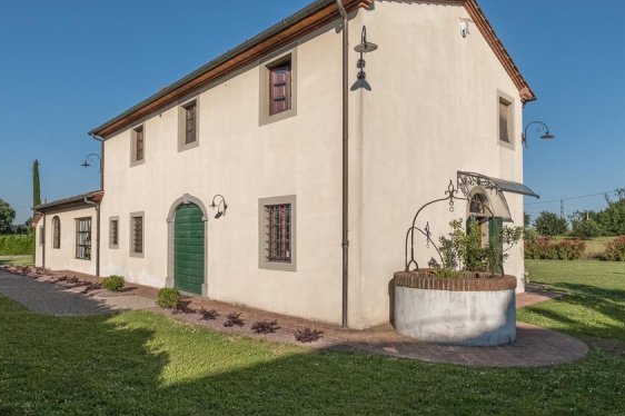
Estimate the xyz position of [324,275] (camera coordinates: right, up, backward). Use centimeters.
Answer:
(22, -131, -903)

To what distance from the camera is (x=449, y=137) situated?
426 inches

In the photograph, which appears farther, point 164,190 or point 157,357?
point 164,190

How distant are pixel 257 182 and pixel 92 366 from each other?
5.61m

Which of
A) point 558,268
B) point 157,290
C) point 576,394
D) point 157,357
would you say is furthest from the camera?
point 558,268

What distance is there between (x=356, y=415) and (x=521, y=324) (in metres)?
6.31

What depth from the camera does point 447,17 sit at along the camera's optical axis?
35.4 feet

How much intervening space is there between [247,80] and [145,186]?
6.51m

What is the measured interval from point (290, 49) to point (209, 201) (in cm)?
465

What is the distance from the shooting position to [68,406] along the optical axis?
4542 mm

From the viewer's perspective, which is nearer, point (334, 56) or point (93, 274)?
point (334, 56)

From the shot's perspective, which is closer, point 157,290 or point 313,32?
point 313,32

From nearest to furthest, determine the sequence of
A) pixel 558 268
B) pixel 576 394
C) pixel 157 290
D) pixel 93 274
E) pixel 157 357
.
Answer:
pixel 576 394 → pixel 157 357 → pixel 157 290 → pixel 93 274 → pixel 558 268

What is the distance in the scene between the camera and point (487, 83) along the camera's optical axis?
1271cm

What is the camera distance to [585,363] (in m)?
6.66

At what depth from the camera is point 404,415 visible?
4.58 m

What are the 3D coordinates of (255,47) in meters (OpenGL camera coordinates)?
(-1.35, 3.78, -10.41)

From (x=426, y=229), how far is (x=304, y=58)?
4559 millimetres

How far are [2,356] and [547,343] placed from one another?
8462mm

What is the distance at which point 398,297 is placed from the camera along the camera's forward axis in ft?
27.5

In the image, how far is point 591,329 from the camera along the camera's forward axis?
9045 millimetres

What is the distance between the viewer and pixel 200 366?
6.06 m

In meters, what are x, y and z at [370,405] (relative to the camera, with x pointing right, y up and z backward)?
(0.60, -2.03, -4.80)
